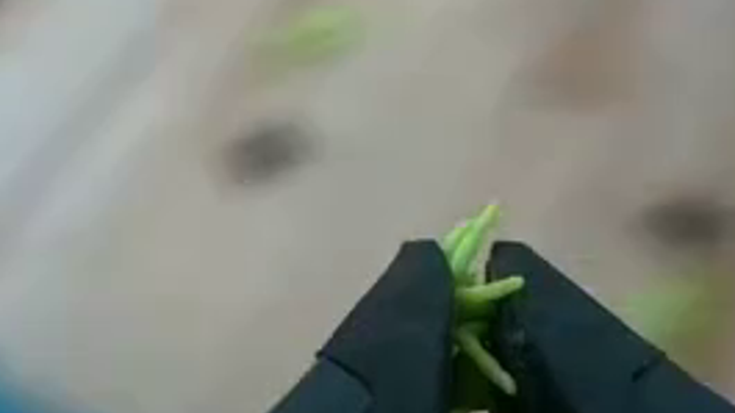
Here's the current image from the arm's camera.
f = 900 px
- Does the gap between the lens and the spot at pixel <547, 20> exceed 690 millimetres? Answer in JSON.
- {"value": false}
- What depth would a depth sensor at the camera report for the yellow-green spider near <475, 295>? Use millimetres. Answer in JSON.
- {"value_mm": 94}
- Would the spot at pixel <589, 228> be farther from the viewpoint than the spot at pixel <389, 336>? Answer in JSON.
- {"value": true}
- How far away does the spot at pixel <528, 295> sit from the point where this was shot? Use millimetres. Answer in JSON.
- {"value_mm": 90}
- Measure the spot at pixel <547, 20> to the yellow-green spider near <475, 295>, straight line. Use millimetres. Answer in JSON.
- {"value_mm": 322}
